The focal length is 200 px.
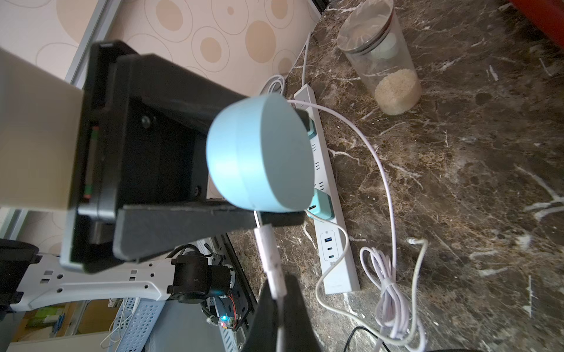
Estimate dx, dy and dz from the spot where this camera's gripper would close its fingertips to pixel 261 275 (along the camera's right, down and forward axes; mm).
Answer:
(-44, 157, 339)

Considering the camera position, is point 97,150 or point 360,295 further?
point 360,295

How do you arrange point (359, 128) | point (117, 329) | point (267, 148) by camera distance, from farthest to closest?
point (117, 329) > point (359, 128) > point (267, 148)

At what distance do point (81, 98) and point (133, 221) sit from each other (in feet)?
0.192

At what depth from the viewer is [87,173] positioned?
89mm

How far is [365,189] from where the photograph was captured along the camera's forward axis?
33.4cm

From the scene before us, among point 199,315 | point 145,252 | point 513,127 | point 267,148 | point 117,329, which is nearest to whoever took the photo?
point 267,148

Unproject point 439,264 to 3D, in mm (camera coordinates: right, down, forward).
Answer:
(192, 101, 239)

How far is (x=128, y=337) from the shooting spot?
0.658 metres

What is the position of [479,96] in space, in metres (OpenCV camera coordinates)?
(0.267, -0.099, 0.264)

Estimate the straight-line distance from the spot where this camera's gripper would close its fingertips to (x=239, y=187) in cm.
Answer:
5.7

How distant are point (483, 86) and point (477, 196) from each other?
144mm

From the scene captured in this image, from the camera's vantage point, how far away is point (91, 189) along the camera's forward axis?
0.087 meters

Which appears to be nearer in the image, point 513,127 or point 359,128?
point 513,127

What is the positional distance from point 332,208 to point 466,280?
172mm

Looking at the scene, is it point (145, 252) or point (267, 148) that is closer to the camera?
point (267, 148)

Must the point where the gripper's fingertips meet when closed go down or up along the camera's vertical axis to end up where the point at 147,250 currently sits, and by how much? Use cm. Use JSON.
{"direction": "up", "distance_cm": 2.1}

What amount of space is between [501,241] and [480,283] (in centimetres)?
4.7

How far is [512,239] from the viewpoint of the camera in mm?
206

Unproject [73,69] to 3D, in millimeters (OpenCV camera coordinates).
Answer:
(-440, -208, 417)

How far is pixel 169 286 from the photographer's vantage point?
37.4cm

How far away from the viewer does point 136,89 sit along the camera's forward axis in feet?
0.287

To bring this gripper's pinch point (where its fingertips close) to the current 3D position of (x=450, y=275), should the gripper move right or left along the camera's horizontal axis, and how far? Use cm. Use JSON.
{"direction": "right", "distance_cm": 19.7}

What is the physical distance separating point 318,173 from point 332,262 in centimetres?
14.8

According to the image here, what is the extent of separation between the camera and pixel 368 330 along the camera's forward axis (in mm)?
263

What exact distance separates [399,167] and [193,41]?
0.576 meters

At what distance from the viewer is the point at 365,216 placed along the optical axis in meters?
0.318
